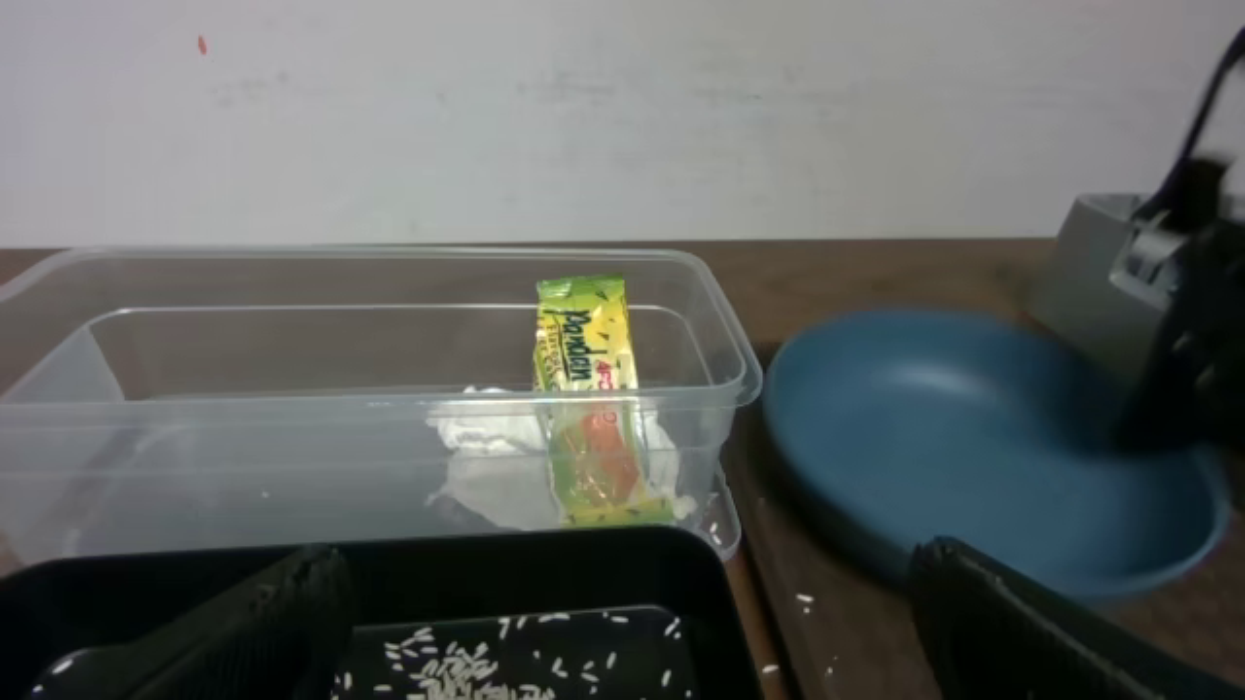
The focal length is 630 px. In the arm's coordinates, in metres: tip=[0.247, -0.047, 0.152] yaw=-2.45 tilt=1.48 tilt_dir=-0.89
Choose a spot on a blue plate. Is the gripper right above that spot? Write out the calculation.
Blue plate: at (940, 415)
Going straight down, the gripper lands: below the picture
Gap right in the picture: about 0.199 m
Gap up in the picture: about 0.237 m
Picture right, in the arm's axes = (cos(yaw), sin(yaw)) = (cos(-2.45), sin(-2.45)) = (-0.770, -0.638)
Picture up, in the arm's axes = (-sin(yaw), cos(yaw)) = (0.638, -0.770)
Move = gap right * picture right + gap up * picture up = 0.199 * (-0.770, -0.638) + 0.237 * (0.638, -0.770) = (-0.002, -0.309) m
Target = tip + move = (0.247, -0.047) + (-0.002, -0.309) = (0.245, -0.356) m
Distance to move = sqrt((-0.002)^2 + (-0.309)^2) = 0.309 m
Lined up (within 0.02 m)? 0.309 >= 0.02, so no
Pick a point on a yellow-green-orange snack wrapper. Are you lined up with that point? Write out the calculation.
Yellow-green-orange snack wrapper: at (586, 358)
Going straight down, the gripper lands: below the picture
Gap right in the picture: about -0.013 m
Gap up in the picture: about 0.203 m
Picture right, in the arm's axes = (cos(yaw), sin(yaw)) = (cos(-2.45), sin(-2.45)) = (-0.770, -0.638)
Picture up, in the arm's axes = (-sin(yaw), cos(yaw)) = (0.638, -0.770)
Move = gap right * picture right + gap up * picture up = -0.013 * (-0.770, -0.638) + 0.203 * (0.638, -0.770) = (0.140, -0.148) m
Target = tip + move = (0.247, -0.047) + (0.140, -0.148) = (0.387, -0.195) m
Distance to move = sqrt(0.140^2 + (-0.148)^2) = 0.204 m
Lined up (within 0.02 m)? 0.204 >= 0.02, so no
